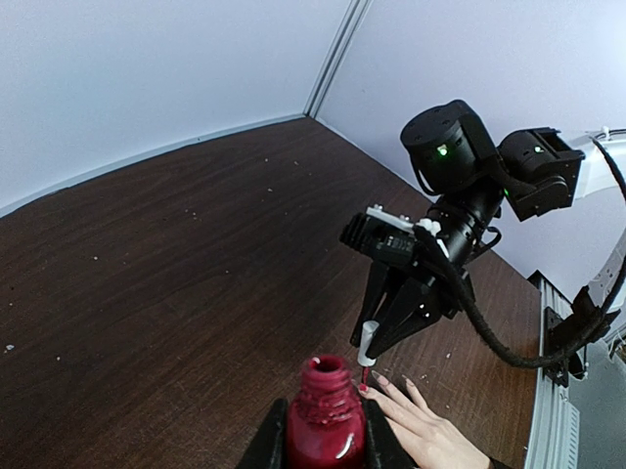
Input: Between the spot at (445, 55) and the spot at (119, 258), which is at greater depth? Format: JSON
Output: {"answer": "spot at (445, 55)"}
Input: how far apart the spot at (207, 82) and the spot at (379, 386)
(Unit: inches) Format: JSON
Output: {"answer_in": 20.6}
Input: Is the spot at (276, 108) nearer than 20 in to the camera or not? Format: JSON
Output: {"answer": false}
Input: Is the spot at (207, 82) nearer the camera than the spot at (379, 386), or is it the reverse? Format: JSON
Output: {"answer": "spot at (379, 386)"}
